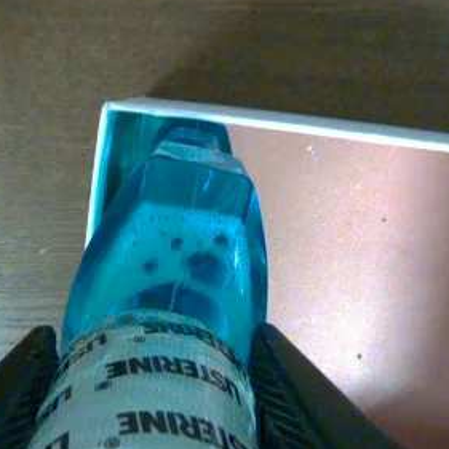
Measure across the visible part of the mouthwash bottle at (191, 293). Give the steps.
Real span ≈ 3.8 cm
Edges: (71, 285), (266, 299)
Span in pixels = √((266 − 71)² + (299 − 285)²) = 196 px
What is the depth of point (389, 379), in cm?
23.3
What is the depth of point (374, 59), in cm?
21.5
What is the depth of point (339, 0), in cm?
21.3
